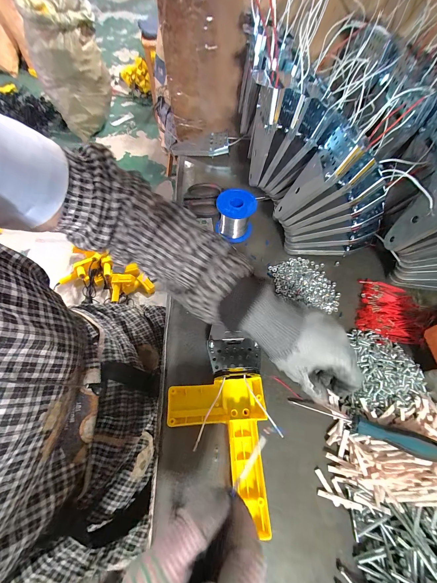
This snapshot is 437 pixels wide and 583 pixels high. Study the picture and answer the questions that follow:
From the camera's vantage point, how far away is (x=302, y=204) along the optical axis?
0.316 metres

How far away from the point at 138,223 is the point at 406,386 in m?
0.388

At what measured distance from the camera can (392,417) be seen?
10.84 inches

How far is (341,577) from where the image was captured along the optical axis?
0.749ft

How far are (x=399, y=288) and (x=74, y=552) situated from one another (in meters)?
0.618

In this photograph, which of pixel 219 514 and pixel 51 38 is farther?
pixel 51 38

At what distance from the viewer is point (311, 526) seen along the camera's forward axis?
0.246 m

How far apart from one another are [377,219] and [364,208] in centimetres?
4.4

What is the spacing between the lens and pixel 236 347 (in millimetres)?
299

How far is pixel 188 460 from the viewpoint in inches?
10.54

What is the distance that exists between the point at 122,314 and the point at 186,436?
12.26 inches

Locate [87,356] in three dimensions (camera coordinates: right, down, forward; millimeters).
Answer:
(-172, 85, 298)

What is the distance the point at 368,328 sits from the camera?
0.343 metres

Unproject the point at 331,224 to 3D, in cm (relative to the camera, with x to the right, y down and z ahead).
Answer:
(16.8, -10.0, 33.8)

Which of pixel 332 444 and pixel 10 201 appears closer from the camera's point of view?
pixel 10 201

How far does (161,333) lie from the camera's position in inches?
19.64

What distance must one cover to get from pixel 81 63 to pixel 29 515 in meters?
2.760

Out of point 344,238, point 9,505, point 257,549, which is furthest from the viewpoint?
point 344,238

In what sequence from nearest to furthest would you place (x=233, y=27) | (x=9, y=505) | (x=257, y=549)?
(x=257, y=549), (x=9, y=505), (x=233, y=27)

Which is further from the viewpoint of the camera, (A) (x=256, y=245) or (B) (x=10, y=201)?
(A) (x=256, y=245)

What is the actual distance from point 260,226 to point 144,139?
7.594ft

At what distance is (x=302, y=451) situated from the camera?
0.913 feet

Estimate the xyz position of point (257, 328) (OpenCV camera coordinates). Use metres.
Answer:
(0.039, 0.037, 0.228)
